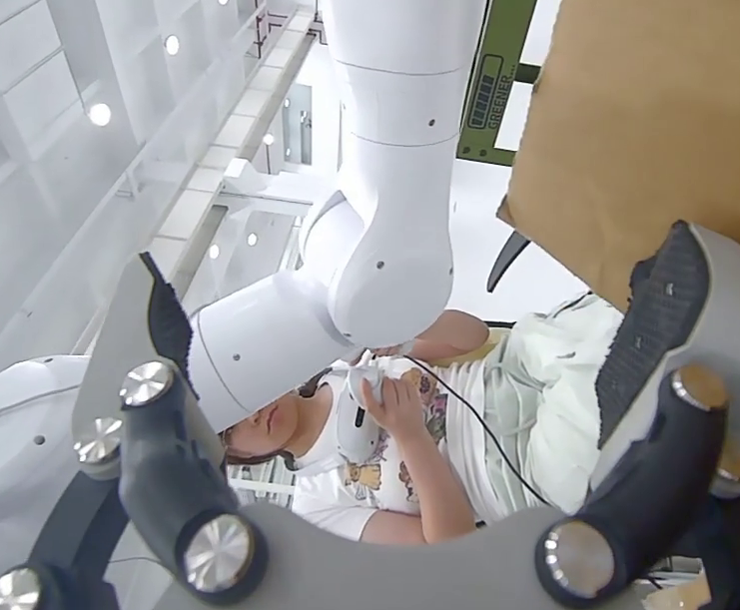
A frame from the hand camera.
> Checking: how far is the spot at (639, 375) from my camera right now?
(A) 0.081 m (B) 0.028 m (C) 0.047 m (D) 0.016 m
(A) 0.081 m
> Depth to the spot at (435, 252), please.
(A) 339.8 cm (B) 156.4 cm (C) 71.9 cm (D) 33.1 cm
(D) 33.1 cm
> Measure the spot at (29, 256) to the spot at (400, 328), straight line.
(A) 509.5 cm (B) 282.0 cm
(A) 509.5 cm
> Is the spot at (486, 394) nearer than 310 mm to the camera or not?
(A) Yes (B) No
(B) No
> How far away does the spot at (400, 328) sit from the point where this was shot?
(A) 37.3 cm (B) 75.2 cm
(A) 37.3 cm
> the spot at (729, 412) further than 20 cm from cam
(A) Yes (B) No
(B) No
